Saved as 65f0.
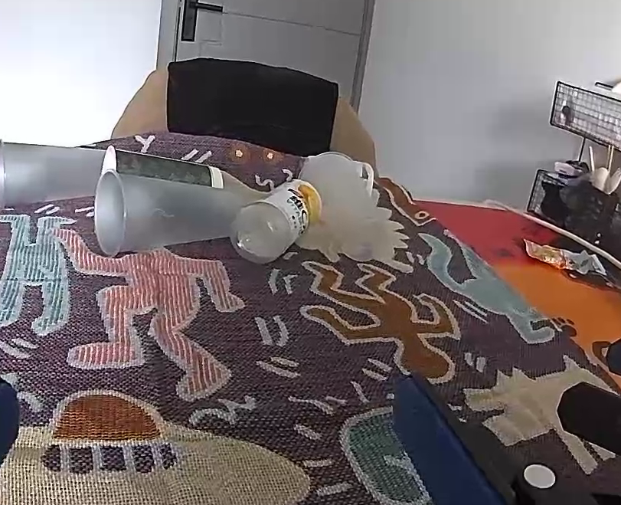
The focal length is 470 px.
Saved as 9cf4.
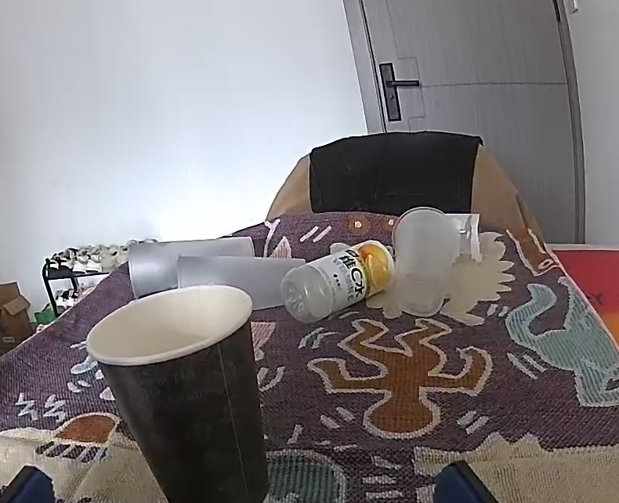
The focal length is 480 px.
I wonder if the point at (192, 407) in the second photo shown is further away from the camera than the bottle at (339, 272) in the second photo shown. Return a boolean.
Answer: False
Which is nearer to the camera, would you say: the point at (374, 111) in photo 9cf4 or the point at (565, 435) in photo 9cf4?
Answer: point at (565, 435) in photo 9cf4
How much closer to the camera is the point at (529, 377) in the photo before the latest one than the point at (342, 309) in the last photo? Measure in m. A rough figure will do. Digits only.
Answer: 0.14
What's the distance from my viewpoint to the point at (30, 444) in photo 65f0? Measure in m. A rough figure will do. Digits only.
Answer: 0.22
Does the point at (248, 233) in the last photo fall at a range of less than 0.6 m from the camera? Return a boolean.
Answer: False
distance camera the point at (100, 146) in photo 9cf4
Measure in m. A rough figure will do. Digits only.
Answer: 2.17
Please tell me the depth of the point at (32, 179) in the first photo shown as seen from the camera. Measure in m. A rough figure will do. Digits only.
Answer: 0.48
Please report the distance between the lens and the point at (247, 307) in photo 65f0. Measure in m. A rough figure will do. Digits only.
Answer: 0.41
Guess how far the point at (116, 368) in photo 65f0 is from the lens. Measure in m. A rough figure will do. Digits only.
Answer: 0.31
